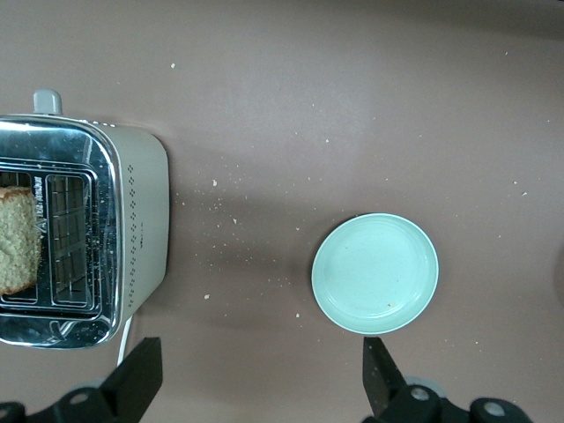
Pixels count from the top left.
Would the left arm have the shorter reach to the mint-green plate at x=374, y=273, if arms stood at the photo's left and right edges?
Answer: no
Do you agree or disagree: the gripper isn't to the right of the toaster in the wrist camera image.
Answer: disagree
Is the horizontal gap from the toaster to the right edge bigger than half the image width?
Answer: yes
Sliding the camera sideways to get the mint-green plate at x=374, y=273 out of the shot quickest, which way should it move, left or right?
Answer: left
